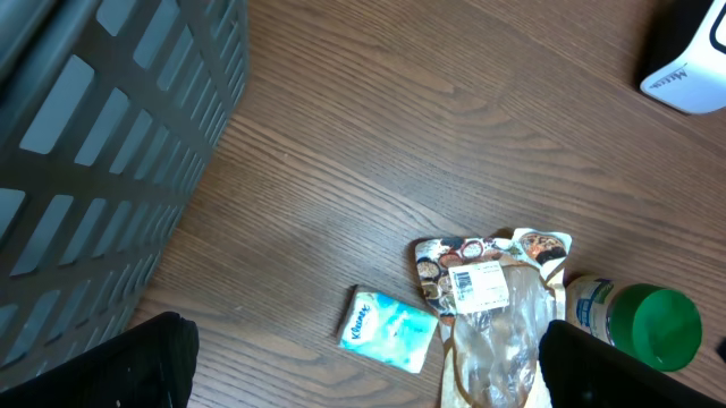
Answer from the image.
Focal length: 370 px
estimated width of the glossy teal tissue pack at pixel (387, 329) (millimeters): 51
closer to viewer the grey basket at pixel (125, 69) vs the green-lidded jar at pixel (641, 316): grey basket
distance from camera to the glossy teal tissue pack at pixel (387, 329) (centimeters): 31
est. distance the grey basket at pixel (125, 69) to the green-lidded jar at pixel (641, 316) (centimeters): 37
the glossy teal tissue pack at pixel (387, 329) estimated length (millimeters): 75
